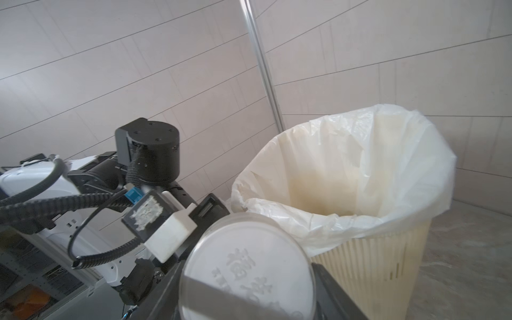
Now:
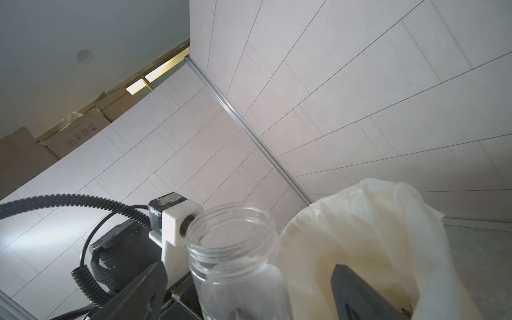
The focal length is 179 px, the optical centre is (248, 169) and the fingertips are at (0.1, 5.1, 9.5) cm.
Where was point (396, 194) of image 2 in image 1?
[407, 121]
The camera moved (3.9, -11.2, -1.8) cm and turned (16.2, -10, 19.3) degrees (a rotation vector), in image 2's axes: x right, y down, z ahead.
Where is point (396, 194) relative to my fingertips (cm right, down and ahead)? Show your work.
Same point in image 1: (407, 121)
Lens distortion: small
Without the rotation = (407, 121) rotated by (-16.2, 10, -19.3) degrees = (435, 109)
Disparity in y = 109 − 194 = -85 px
Pixels from centre = 109 − 169 = -60 px
Depth = (focal length × move down − pixels from centre × move ahead) / disparity = (179 × (-11.2) − (-60) × (-1.8)) / (-85) = (-2004.8 − 108) / (-85) = -2112.8 / (-85) = 24.9 cm
Right of the camera ≈ 20.7 cm
Down from the camera ≈ 3.1 cm
From the fingertips = (right, down, depth) − fingertips = (20.7, 3.1, 24.9) − (0.1, 5.1, 9.5) = (20.6, -2.0, 15.4) cm
Between the fingers? no
